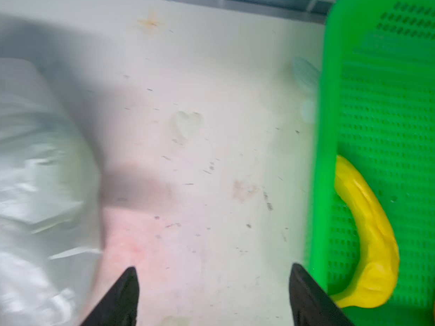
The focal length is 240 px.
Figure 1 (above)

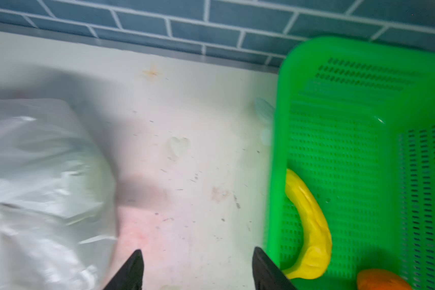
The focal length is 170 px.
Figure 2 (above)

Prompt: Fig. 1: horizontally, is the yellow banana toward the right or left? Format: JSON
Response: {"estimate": "right"}

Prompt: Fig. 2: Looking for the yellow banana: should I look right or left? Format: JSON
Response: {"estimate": "right"}

